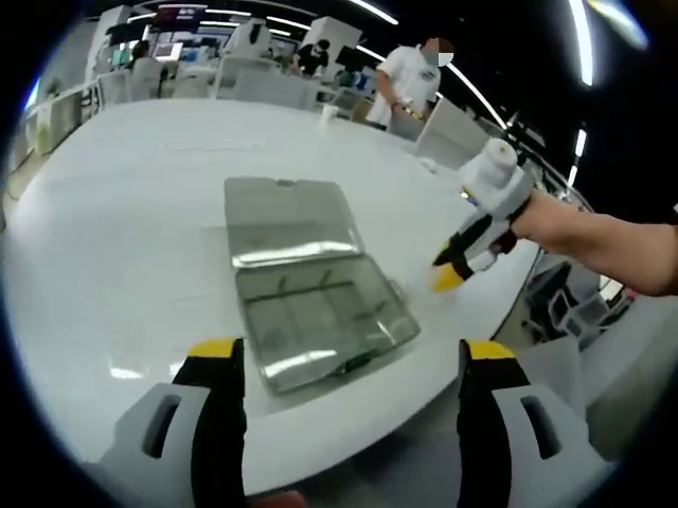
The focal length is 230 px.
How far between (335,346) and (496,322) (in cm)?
34.7

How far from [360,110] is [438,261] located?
9.709 ft

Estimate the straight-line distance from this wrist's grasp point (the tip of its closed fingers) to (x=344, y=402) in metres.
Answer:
0.117

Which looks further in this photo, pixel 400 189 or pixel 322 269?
pixel 400 189

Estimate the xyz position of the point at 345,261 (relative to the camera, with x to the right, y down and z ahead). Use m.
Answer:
(-0.002, 0.019, 0.266)

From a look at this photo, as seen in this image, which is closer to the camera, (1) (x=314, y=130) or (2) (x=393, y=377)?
(2) (x=393, y=377)

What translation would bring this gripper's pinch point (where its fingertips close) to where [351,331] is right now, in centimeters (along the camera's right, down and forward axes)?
(0.6, 4.7, 12.0)

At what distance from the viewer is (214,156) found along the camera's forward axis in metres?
0.392

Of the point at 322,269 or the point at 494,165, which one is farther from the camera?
the point at 322,269

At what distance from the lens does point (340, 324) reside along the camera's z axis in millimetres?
246

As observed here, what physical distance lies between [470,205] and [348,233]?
0.811 meters

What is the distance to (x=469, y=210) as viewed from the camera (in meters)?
0.822

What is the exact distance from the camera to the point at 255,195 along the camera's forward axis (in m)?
0.255

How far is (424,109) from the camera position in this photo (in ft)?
4.448

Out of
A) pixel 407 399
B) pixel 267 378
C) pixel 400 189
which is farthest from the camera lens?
pixel 400 189

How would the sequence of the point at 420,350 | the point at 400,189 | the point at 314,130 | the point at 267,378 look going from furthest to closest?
the point at 314,130, the point at 400,189, the point at 420,350, the point at 267,378

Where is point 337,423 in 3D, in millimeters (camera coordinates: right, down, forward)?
(-10, 166, 162)

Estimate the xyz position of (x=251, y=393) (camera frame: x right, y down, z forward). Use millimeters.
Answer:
(-86, 131, 155)

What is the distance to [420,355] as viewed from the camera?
0.834 ft

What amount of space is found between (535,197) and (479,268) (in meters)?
0.111

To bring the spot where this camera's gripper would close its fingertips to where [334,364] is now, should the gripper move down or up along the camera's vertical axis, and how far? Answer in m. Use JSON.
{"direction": "down", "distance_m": 0.070}

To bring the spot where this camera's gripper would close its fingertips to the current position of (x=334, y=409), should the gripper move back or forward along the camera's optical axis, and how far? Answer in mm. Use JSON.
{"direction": "forward", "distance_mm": 49}

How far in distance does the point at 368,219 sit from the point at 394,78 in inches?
53.73

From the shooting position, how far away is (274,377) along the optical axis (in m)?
0.175

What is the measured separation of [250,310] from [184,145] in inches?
17.38

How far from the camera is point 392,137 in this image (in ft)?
4.300

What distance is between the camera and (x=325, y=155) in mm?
602
